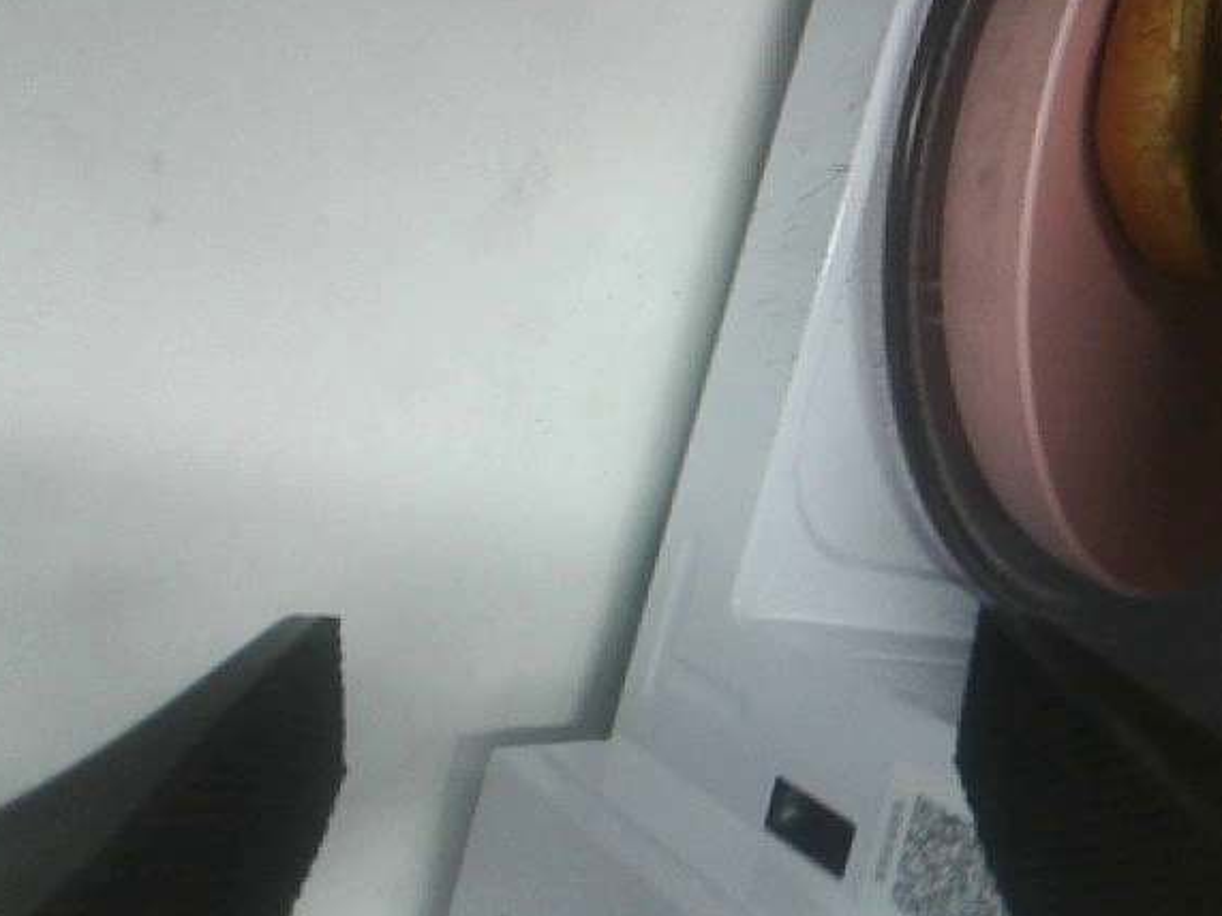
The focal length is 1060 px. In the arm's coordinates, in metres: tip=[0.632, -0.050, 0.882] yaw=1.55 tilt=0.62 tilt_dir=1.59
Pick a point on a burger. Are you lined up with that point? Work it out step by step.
Burger: pixel (1218, 90)
Where the gripper would land if it went straight down: (271, 388)
Offset right in the image ≈ 0.204 m
Offset up in the image ≈ 0.057 m
Image right, in the arm's axes = (cos(yaw), sin(yaw)) = (cos(1.55), sin(1.55)) = (0.021, 1.000)
Image up, in the arm's axes = (-sin(yaw), cos(yaw)) = (-1.000, 0.021)
Move = offset right * image right + offset up * image up = 0.204 * (0.021, 1.000) + 0.057 * (-1.000, 0.021) = (-0.053, 0.205) m
New position = tip + move = (0.632, -0.050) + (-0.053, 0.205) = (0.579, 0.155) m
Distance to move = sqrt((-0.053)^2 + 0.205^2) = 0.212 m
Lined up (within 0.02 m)? 0.212 >= 0.02, so no
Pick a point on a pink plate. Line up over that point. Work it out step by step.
Pink plate: pixel (1141, 409)
Where the gripper would land if it went straight down: (271, 388)
Offset right in the image ≈ 0.217 m
Offset up in the image ≈ -0.030 m
Image right, in the arm's axes = (cos(yaw), sin(yaw)) = (cos(1.55), sin(1.55)) = (0.021, 1.000)
Image up, in the arm's axes = (-sin(yaw), cos(yaw)) = (-1.000, 0.021)
Move = offset right * image right + offset up * image up = 0.217 * (0.021, 1.000) + (-0.030) * (-1.000, 0.021) = (0.035, 0.216) m
New position = tip + move = (0.632, -0.050) + (0.035, 0.216) = (0.667, 0.166) m
Distance to move = sqrt(0.035^2 + 0.216^2) = 0.219 m
Lined up before the move (within 0.02 m)? 0.219 >= 0.02, so no
